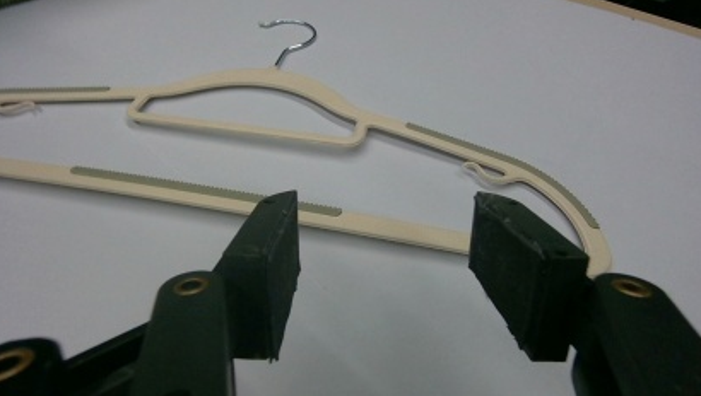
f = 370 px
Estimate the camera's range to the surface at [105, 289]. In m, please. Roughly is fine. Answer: About 0.17 meters
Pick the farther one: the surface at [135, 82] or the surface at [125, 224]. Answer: The surface at [135, 82]
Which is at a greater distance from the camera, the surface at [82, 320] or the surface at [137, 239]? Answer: The surface at [137, 239]
